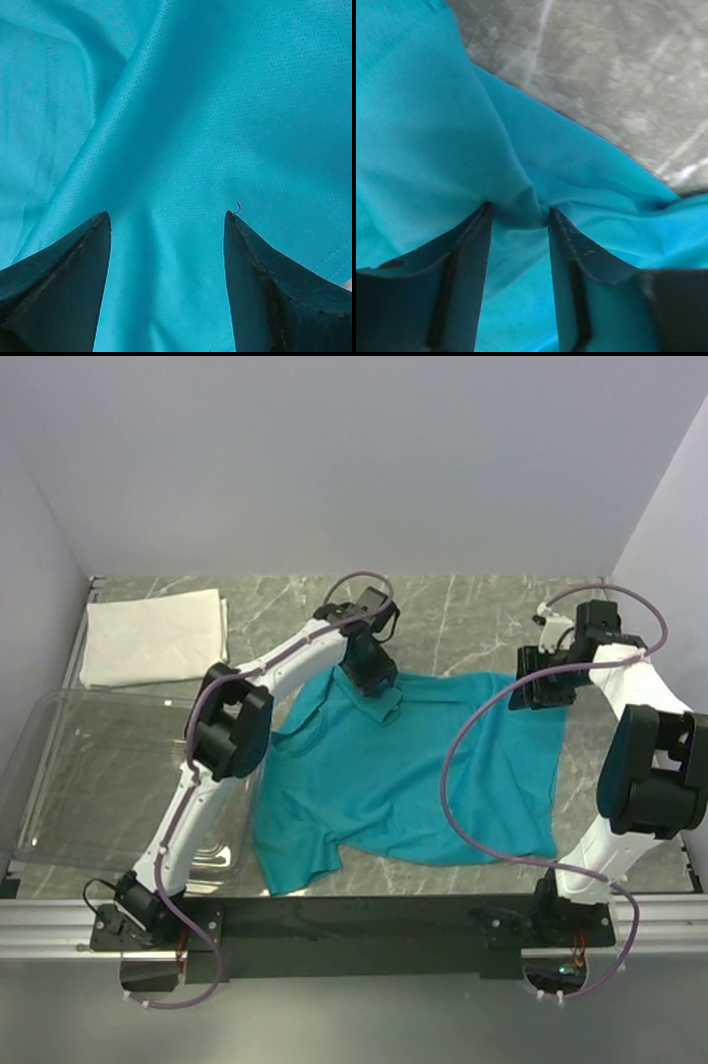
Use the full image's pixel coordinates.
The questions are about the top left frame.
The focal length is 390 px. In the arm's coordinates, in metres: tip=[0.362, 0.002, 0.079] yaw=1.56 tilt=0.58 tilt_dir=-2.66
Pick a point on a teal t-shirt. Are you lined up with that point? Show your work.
Teal t-shirt: pixel (52, 87)
Going straight down, the gripper lands at: (207, 165)
Gap right in the image ~ -0.088 m
Gap up in the image ~ 0.038 m
Image right, in the arm's axes = (cos(yaw), sin(yaw)) = (cos(1.56), sin(1.56)) = (0.011, 1.000)
Image up, in the arm's axes = (-sin(yaw), cos(yaw)) = (-1.000, 0.011)
Move = gap right * image right + gap up * image up = -0.088 * (0.011, 1.000) + 0.038 * (-1.000, 0.011) = (-0.039, -0.088) m
New position = tip + move = (0.362, 0.002) + (-0.039, -0.088) = (0.323, -0.086) m
Distance to move = sqrt((-0.039)**2 + (-0.088)**2) = 0.096 m
Lined up (within 0.02 m)? 0.096 >= 0.02, so no
